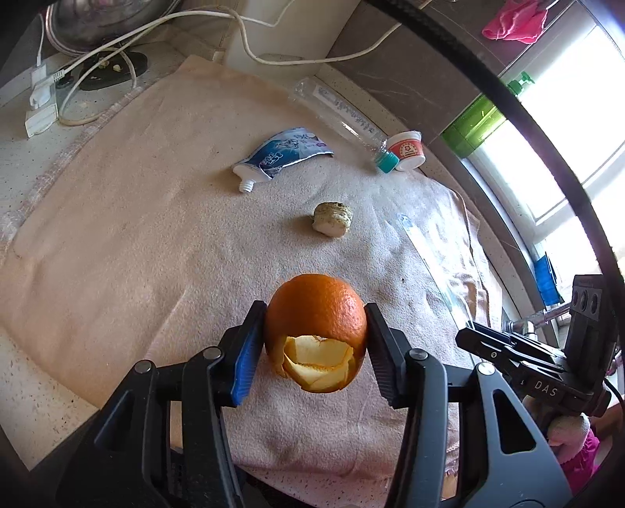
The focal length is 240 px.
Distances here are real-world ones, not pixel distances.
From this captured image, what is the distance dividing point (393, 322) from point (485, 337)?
0.089 metres

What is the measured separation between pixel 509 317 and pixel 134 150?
750 millimetres

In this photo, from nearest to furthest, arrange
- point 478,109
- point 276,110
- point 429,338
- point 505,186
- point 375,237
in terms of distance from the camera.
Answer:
point 429,338 < point 375,237 < point 276,110 < point 478,109 < point 505,186

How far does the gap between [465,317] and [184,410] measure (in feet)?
1.070

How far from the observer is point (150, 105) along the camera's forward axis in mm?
204

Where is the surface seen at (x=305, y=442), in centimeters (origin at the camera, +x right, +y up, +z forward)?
(-0.5, -12.9, 12.1)

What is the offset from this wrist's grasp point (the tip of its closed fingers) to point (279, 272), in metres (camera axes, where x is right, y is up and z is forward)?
(-0.027, 0.014, 0.063)

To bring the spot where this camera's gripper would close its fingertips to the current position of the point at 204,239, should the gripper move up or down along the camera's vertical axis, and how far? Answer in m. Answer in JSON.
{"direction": "up", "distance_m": 0.041}

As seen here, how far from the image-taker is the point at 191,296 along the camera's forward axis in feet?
0.489

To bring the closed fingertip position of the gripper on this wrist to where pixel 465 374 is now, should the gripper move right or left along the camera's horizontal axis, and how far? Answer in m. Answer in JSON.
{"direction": "right", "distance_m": 0.054}

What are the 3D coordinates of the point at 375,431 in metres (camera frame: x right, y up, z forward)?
(0.049, -0.145, 0.143)

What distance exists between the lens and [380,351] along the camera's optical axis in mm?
83

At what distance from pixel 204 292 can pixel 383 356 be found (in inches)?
5.05

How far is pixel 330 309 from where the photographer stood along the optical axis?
0.091 meters

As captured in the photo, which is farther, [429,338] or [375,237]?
[375,237]

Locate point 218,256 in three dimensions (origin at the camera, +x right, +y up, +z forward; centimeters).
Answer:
(-7.3, -0.7, 17.4)

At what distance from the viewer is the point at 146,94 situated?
0.676 ft

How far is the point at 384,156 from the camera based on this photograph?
323 mm

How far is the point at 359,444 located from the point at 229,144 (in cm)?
30.3

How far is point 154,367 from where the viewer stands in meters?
0.064

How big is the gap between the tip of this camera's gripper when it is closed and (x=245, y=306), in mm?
61

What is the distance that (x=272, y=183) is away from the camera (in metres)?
0.237

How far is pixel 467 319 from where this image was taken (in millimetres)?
267

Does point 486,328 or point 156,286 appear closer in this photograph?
point 156,286

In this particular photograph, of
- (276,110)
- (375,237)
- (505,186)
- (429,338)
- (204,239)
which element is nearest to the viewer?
(204,239)

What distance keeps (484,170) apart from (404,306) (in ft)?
1.678

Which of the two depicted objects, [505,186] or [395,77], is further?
[505,186]
